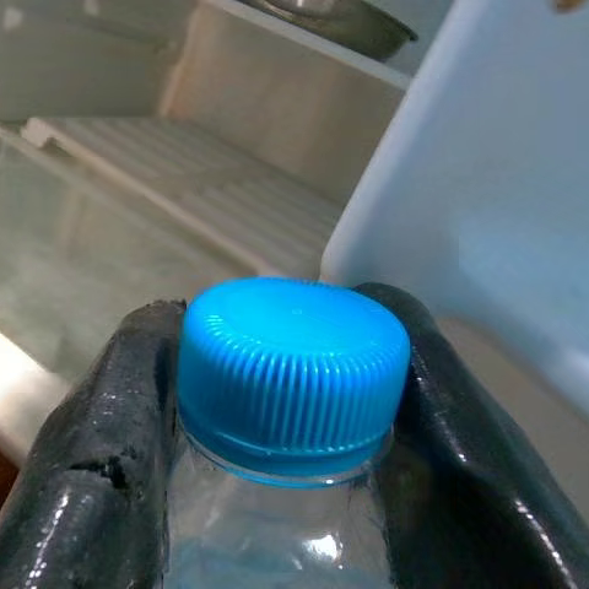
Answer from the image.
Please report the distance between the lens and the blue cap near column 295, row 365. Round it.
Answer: 2 inches
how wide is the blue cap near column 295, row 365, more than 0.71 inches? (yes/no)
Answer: yes
